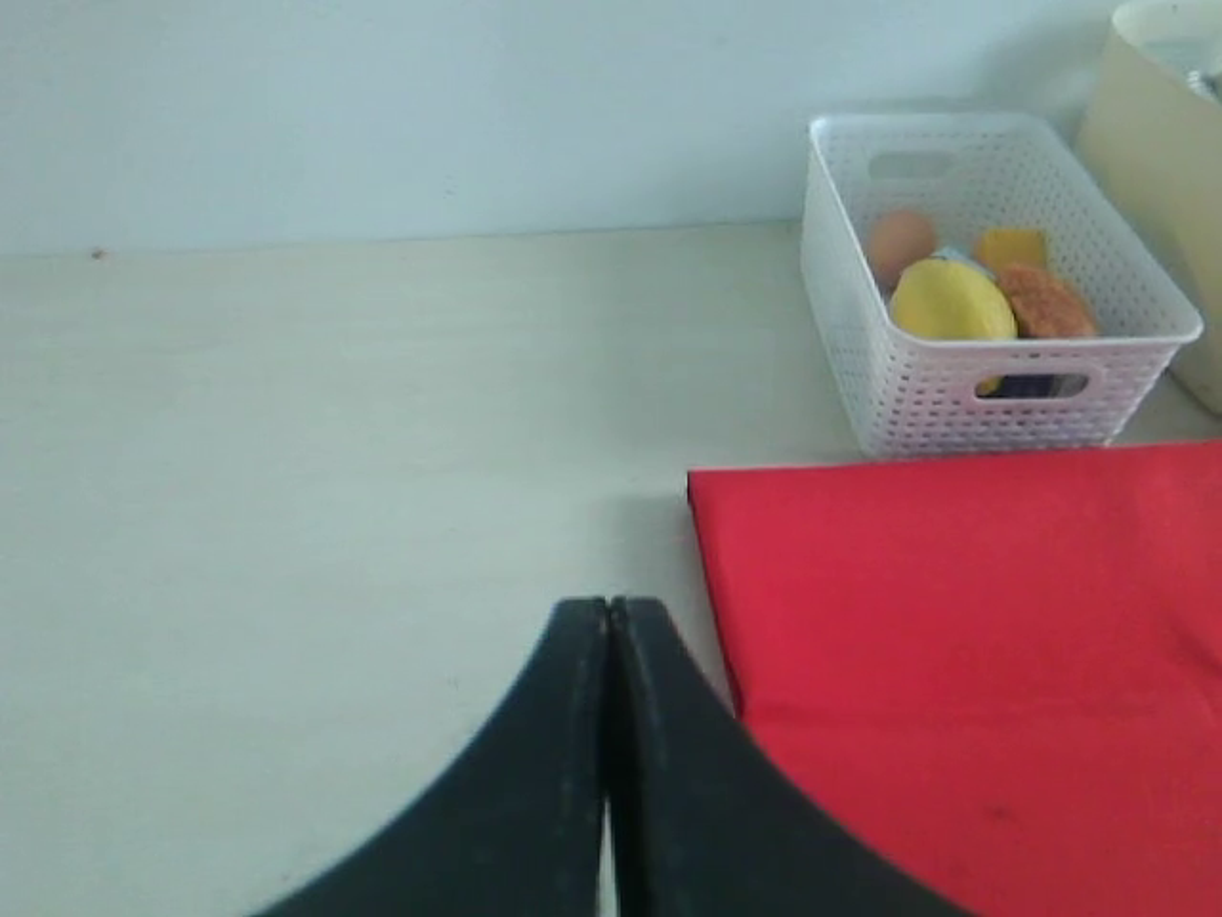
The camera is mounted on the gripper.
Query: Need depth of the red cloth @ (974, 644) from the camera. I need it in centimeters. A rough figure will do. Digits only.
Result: 40
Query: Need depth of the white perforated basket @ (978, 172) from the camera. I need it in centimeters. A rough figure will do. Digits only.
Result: 60
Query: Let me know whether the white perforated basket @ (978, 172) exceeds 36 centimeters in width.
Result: Nope.
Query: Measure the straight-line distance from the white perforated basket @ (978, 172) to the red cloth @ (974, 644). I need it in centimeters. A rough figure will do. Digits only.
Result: 33
